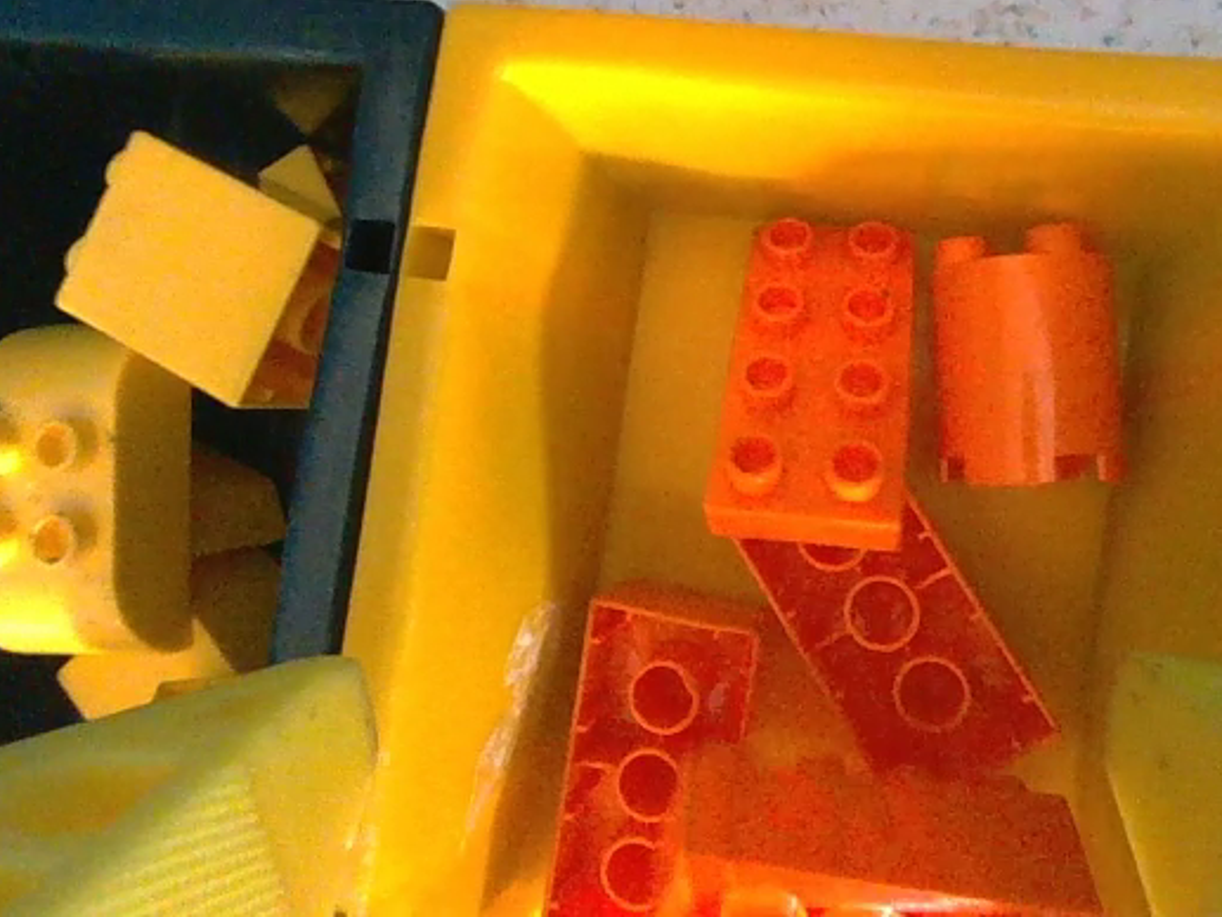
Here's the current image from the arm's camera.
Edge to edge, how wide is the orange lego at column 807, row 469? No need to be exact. I'd estimate 31 millimeters.
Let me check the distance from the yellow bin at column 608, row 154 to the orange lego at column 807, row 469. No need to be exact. Best guess: 61 millimeters.
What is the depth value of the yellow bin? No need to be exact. 153 millimeters or so.
